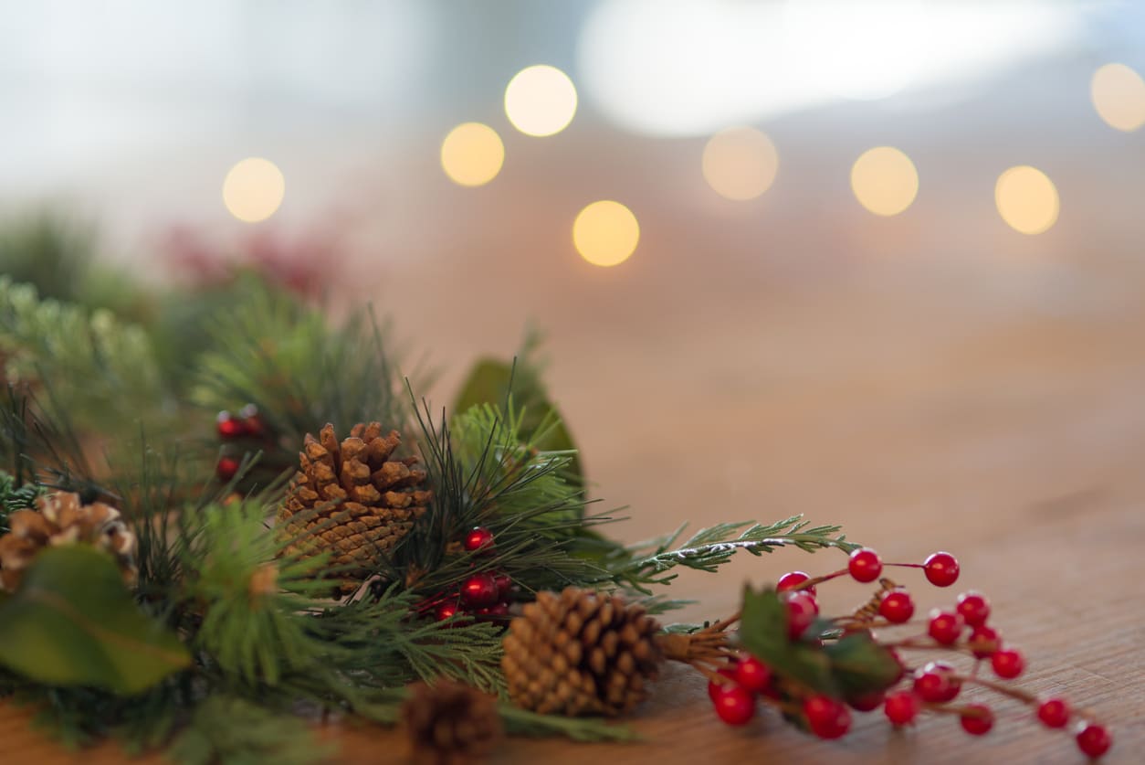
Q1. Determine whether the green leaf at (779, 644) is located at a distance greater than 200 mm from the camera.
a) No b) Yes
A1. b)

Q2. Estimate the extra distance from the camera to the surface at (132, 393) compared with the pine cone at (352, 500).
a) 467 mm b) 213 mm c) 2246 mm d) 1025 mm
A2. b)

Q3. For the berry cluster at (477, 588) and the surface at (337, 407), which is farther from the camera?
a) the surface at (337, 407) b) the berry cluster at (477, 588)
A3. a)

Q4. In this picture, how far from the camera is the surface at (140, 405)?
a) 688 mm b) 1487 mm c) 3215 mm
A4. a)

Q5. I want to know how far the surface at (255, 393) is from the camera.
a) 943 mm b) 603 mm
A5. b)

